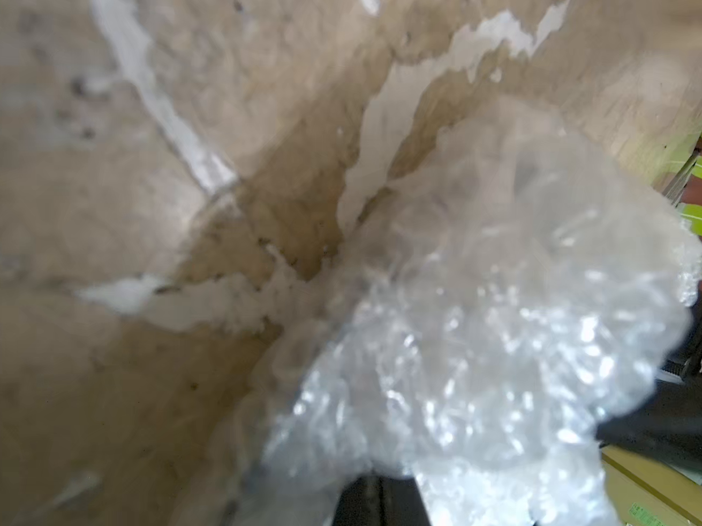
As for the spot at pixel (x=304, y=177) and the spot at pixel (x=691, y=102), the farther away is the spot at pixel (x=691, y=102).
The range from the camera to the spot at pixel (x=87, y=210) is 1.7 inches.
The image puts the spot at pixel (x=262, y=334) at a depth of 2.5 inches.
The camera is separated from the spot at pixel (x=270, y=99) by 2.0 inches.
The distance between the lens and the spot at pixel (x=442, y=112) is 2.9 inches.
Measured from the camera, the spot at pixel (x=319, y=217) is 2.5 inches away.
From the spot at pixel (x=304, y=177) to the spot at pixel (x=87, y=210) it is 1.1 inches.
